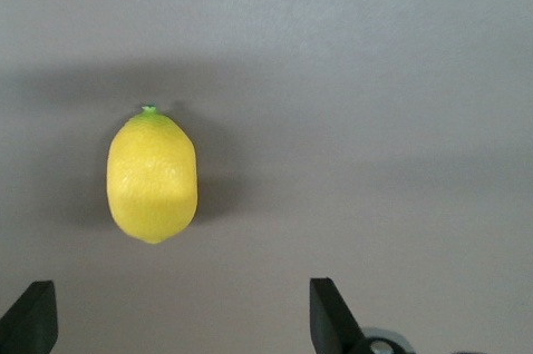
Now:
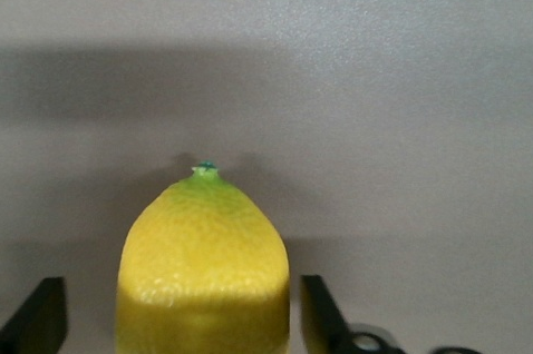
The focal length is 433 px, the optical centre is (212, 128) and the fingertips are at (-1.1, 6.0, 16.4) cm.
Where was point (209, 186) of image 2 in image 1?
[150, 115]
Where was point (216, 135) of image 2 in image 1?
[158, 89]
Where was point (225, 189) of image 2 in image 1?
[159, 116]
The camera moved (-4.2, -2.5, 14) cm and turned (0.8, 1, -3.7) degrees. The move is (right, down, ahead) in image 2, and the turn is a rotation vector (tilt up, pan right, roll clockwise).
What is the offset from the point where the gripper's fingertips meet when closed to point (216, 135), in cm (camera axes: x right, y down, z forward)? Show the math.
Same point in image 1: (158, 89)
Lens distortion: small
Corrected for the turn = (158, 89) rotated by (-0.8, -1, 3.7) degrees = (153, 91)
Parallax in x = 153 − 216 = -63 px
Pixels from centre = 153 − 212 = -59 px
Depth = (focal length × move right − pixels from centre × move ahead) / parallax = (433 × (-4.2) − (-59) × 14) / (-63) = (-1818.6 − (-826)) / (-63) = -992.6 / (-63) = 15.8 cm
Right of the camera = (x − centre x) × depth / focal length = (216 − 212) × 15.8 / 433 = 0.1 cm
Down from the camera = (y − centre y) × depth / focal length = (135 − 128) × 15.8 / 433 = 0.3 cm
Offset = (right, down, depth) − fingertips = (0.1, 0.3, 15.8) − (-1.1, 6.0, 16.4) = (1.2, -5.7, -0.6) cm
Between the fingers? no
